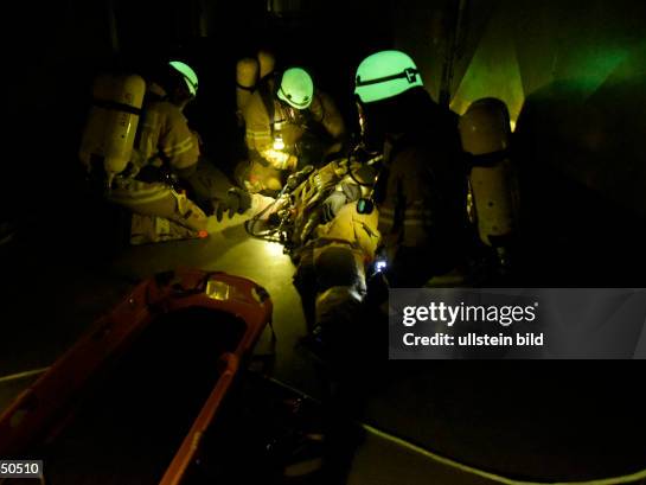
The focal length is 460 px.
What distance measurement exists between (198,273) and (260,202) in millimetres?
2298

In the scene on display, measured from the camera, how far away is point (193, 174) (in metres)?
5.54

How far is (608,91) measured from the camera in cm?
335

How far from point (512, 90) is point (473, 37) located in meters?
1.05

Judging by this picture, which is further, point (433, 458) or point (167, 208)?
point (167, 208)

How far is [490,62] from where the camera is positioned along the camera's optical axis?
496 centimetres

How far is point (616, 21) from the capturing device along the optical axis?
324cm

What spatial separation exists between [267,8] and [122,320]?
23.0ft

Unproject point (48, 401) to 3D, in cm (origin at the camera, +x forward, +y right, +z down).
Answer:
(267, -158, 91)

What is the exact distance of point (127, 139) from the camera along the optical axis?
441cm

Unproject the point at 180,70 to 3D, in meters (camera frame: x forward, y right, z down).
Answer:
(4.92, -1.51, -1.82)

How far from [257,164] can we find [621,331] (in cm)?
452

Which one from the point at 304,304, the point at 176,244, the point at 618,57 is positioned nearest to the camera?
the point at 618,57

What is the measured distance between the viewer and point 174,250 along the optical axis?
16.4 ft

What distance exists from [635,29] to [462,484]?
3107 mm

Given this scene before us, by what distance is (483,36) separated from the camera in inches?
198

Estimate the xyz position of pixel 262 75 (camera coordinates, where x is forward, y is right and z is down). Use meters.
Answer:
(6.53, -0.85, -2.35)

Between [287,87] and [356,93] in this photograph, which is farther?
[287,87]

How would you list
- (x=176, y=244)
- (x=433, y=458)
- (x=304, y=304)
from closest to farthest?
(x=433, y=458) → (x=304, y=304) → (x=176, y=244)

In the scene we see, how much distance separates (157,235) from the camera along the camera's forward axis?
5.13m

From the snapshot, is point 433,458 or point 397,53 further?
point 397,53

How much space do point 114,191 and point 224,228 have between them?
49.3 inches

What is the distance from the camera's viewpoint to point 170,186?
204 inches
